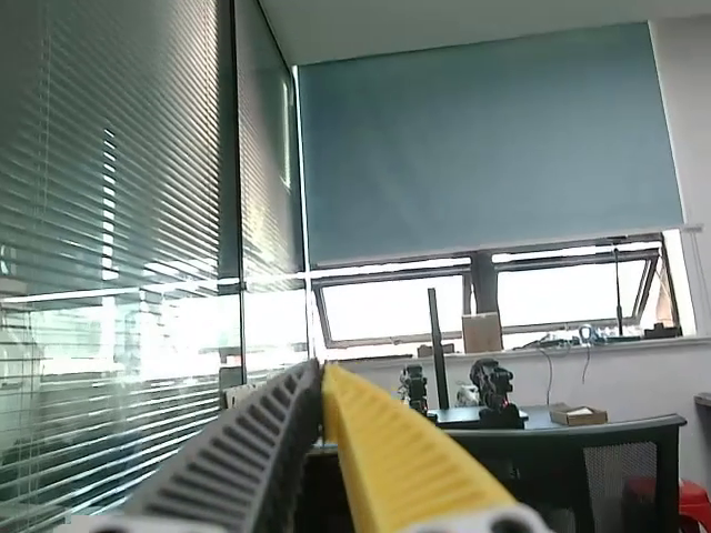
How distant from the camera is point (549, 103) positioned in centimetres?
202.7

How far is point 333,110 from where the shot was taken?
213.6 cm

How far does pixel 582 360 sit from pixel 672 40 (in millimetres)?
1376

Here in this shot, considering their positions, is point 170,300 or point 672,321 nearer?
point 170,300

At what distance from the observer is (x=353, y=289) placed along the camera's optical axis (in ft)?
7.20

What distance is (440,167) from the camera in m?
2.07

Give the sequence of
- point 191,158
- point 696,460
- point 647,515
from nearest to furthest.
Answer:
1. point 647,515
2. point 191,158
3. point 696,460

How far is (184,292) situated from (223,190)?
13.91 inches

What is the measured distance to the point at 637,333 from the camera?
2.09 metres

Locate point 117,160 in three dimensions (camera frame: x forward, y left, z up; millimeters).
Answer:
(879, 419, 188)

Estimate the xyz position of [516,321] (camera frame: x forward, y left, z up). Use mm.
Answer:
(2148, -677, -228)

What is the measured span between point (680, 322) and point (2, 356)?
2.26 m

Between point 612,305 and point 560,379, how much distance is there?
37.7 cm

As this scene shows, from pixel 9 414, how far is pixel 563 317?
1.99m

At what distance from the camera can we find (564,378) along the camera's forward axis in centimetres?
209.9

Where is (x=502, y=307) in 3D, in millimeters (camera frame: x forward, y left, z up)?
(2152, -622, -167)

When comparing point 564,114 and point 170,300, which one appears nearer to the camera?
point 170,300

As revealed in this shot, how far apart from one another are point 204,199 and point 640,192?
1686mm

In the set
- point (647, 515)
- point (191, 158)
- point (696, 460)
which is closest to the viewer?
point (647, 515)

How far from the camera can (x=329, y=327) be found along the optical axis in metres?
2.20

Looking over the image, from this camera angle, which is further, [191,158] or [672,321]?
[672,321]

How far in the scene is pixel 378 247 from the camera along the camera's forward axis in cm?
208.9

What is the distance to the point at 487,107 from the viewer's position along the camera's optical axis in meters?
2.05
